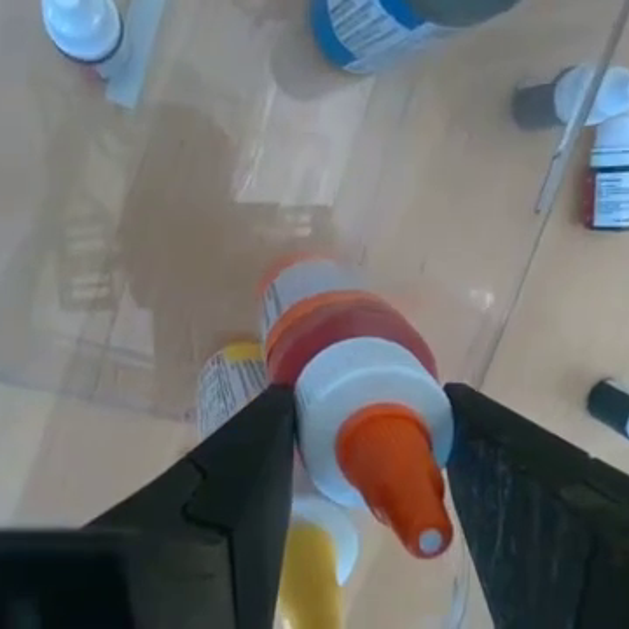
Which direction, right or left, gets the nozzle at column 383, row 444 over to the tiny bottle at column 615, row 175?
Right.
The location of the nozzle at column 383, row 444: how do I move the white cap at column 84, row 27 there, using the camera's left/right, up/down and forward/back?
Right 6.4 centimetres, down 8.8 centimetres, back 4.8 centimetres.
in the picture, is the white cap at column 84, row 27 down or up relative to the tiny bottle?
Up.
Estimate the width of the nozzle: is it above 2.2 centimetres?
No.
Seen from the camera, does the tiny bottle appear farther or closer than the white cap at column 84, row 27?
Farther.
